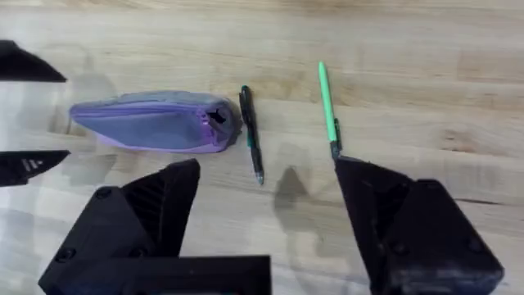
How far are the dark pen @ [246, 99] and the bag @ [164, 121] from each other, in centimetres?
About 12 centimetres, straight-line.

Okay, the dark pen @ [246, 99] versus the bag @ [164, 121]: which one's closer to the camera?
Closer: the bag

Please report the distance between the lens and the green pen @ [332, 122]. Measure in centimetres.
Maybe 40 centimetres.

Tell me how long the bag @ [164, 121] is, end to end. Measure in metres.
I'd say 0.22 metres.

